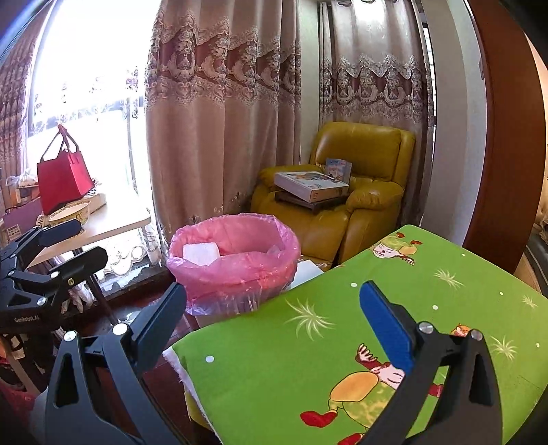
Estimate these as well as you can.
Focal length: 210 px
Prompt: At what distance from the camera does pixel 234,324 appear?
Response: 251 mm

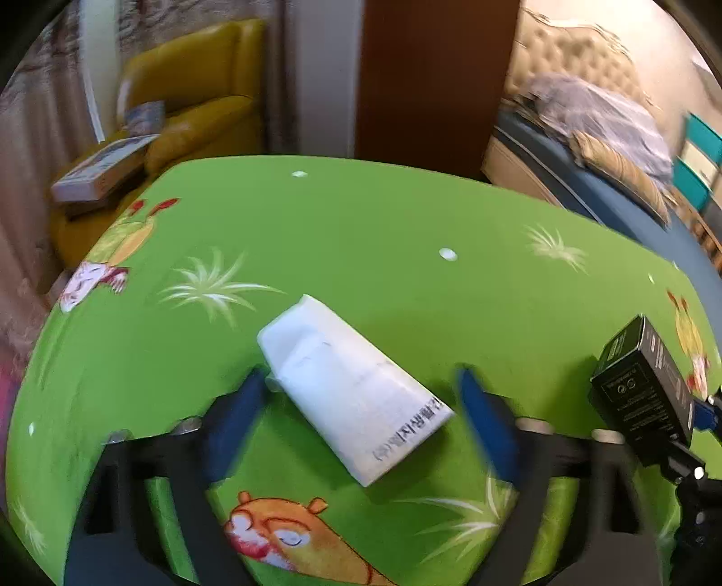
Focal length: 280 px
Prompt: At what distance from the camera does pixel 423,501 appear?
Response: 88 mm

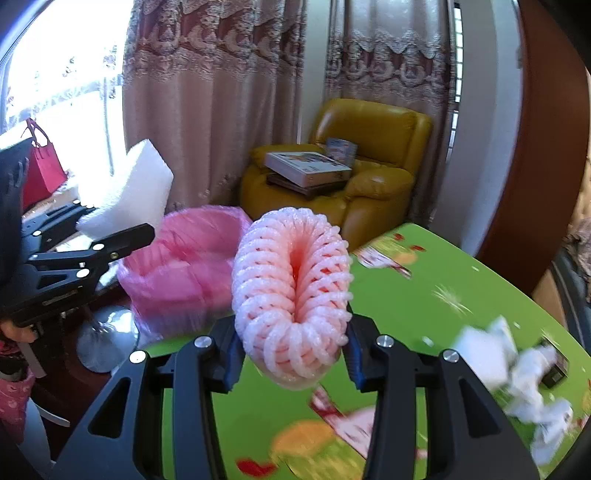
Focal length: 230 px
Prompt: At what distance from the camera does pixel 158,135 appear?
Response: 862 mm

